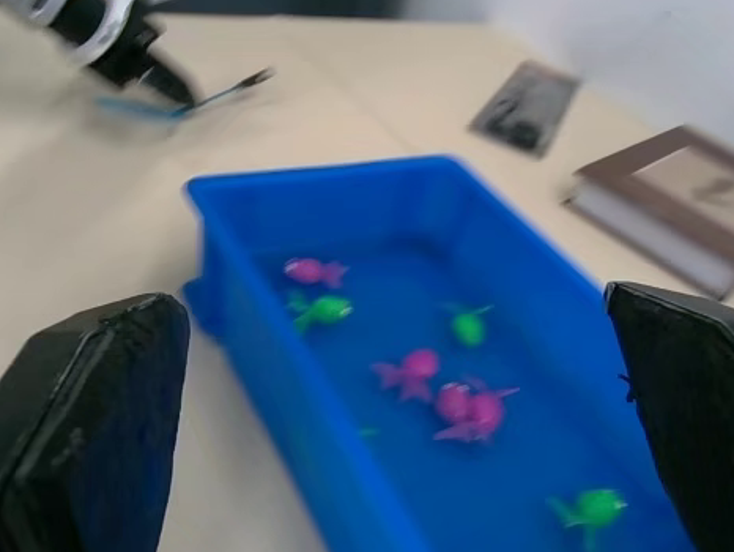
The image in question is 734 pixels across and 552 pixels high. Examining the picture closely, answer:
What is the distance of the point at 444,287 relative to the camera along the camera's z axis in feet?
1.363

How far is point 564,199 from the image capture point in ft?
1.944

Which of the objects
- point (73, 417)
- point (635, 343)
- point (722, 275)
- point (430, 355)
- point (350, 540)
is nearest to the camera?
point (73, 417)

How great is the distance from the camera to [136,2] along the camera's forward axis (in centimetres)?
46.1

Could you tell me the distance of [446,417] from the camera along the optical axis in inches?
12.97

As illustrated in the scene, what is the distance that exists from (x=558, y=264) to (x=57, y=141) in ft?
1.247

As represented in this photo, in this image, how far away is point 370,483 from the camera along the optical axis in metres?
0.226

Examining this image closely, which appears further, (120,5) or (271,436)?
(120,5)

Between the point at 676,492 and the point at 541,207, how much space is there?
1.690 ft

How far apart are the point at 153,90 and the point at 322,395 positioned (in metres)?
0.365

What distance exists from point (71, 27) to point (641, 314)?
1.544ft

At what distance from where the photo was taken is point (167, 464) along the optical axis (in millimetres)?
87

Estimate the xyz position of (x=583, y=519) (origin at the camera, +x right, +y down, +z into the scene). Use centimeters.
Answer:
(10.6, 12.0, 29.9)

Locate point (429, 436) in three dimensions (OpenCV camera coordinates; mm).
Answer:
(33, 84, 322)

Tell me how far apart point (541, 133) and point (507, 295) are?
353 millimetres

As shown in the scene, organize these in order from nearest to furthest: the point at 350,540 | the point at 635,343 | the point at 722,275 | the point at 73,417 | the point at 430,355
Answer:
the point at 73,417
the point at 635,343
the point at 350,540
the point at 430,355
the point at 722,275

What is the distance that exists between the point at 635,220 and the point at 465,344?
10.91 inches

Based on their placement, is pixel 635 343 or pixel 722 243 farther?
pixel 722 243

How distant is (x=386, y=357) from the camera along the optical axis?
357 millimetres

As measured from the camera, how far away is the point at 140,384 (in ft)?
0.247

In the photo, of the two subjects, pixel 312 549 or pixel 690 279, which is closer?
pixel 312 549

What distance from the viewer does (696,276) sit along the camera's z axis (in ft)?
1.738

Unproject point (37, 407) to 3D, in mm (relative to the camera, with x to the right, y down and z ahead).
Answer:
(-33, 13, 60)
